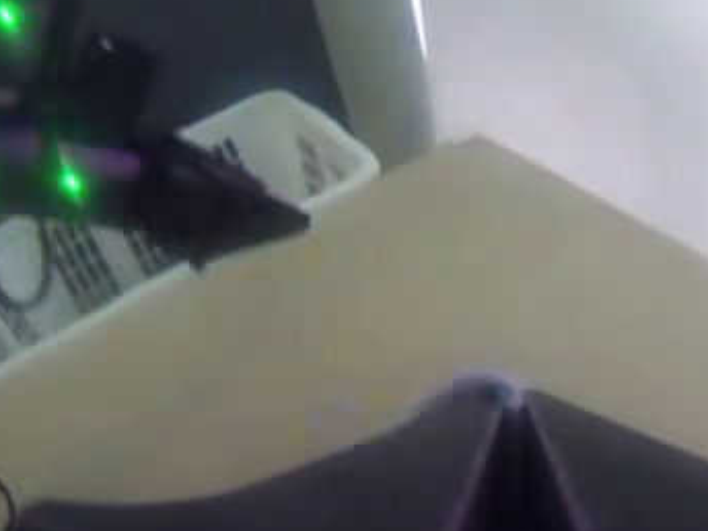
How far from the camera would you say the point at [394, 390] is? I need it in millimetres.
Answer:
544
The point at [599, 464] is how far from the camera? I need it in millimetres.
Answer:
63
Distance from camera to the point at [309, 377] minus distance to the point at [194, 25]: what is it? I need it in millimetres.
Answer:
-993
